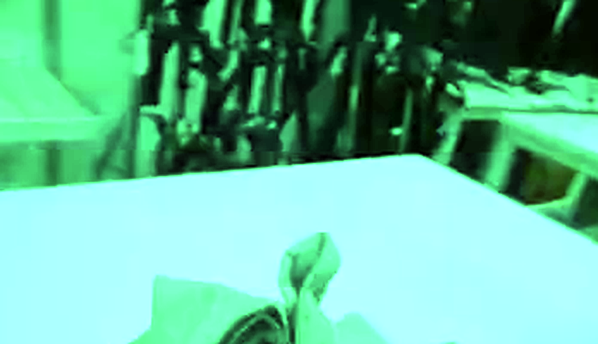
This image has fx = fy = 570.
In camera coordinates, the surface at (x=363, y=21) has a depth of 1.6 meters.
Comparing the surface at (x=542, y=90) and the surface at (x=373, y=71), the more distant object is the surface at (x=542, y=90).
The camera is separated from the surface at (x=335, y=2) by 1.7 meters.
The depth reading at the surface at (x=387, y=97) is 1.7 meters.
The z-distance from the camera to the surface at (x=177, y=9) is 1.3 meters.
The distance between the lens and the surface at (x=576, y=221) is 2.4 meters.
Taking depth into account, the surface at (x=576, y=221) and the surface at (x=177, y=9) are 1.9 meters apart.
